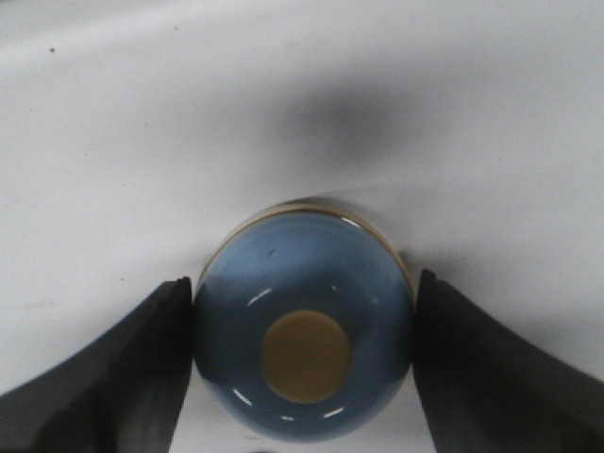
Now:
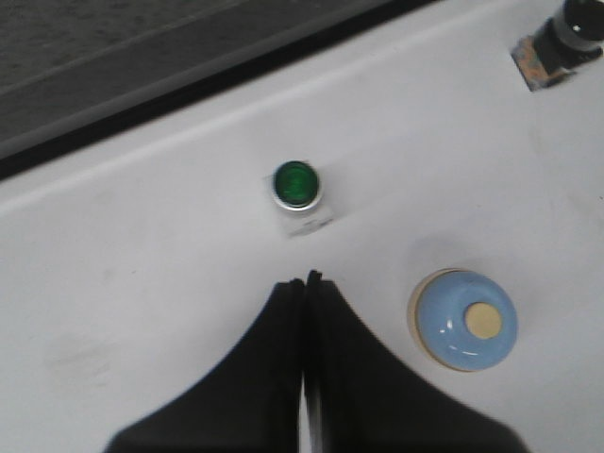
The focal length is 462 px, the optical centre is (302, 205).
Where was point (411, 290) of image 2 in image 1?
out of view
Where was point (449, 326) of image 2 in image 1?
out of view
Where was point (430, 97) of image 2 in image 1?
out of view
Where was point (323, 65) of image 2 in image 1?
out of view
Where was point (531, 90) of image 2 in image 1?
out of view
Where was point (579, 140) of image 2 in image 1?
out of view
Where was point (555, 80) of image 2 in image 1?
out of view
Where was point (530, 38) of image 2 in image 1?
out of view
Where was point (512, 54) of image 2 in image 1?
out of view
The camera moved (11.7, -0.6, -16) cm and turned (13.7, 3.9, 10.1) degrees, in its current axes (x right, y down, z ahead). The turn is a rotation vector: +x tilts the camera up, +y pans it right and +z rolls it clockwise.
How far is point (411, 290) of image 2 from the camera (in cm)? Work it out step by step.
Same point in image 1: out of view, so can't triangulate
Estimated depth ≈ 30.1 cm
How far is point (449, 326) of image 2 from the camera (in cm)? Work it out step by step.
Same point in image 1: out of view, so can't triangulate
Estimated depth ≈ 26.5 cm
